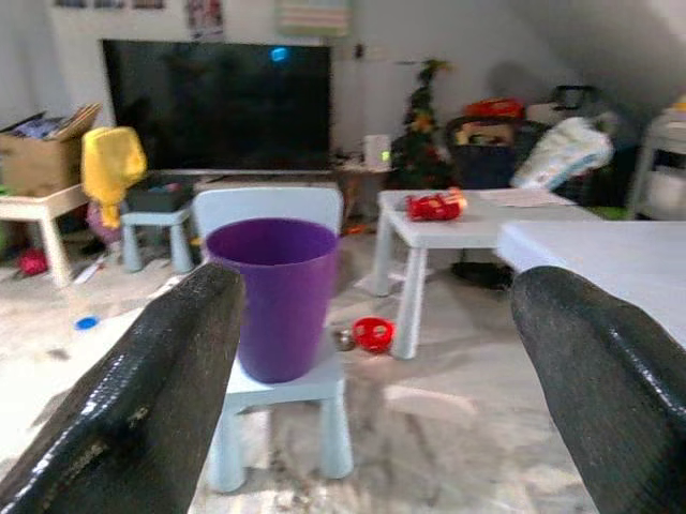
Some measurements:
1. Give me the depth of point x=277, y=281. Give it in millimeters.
826 mm.
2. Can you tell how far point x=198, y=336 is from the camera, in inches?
2.8 in.
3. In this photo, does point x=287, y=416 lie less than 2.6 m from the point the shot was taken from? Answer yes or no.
Yes.
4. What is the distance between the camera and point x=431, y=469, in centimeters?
108.3 cm.
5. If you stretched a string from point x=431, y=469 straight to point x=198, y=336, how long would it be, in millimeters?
1168 mm.
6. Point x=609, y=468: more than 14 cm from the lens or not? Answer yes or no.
No.
